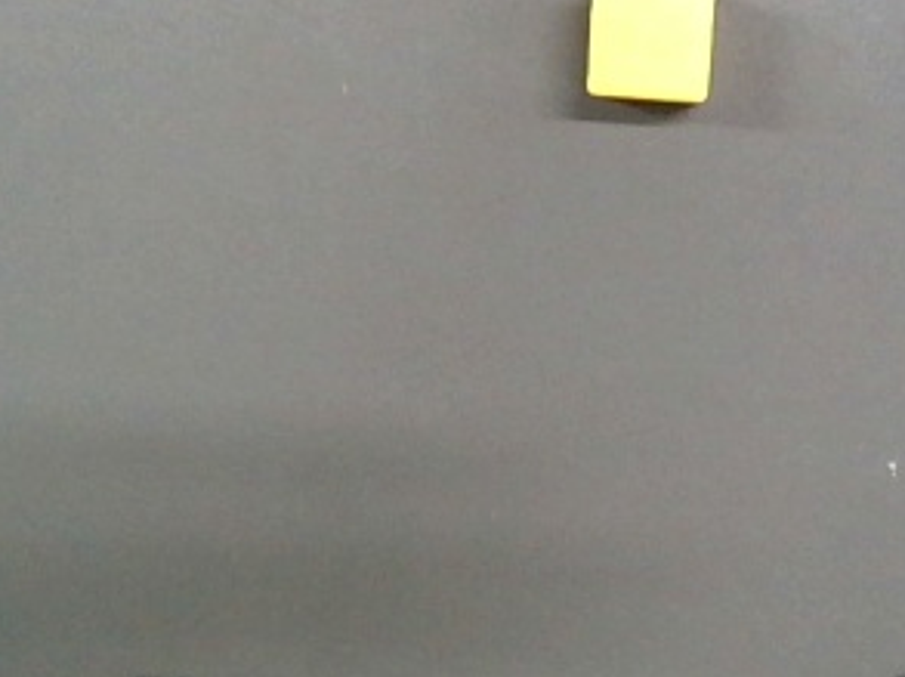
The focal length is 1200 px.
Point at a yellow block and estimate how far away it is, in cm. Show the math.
Location: (647, 17)
Edges: (592, 34), (712, 42)
Size in the image = √((712 − 592)² + (42 − 34)²) = 120 px
True size ≈ 4.9 cm
Depth = focal length × true size / size in the image = 1200 × 4.9 / 120 = 49.0 cm
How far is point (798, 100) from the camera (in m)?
0.540
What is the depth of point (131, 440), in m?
0.582
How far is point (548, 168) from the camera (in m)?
0.551
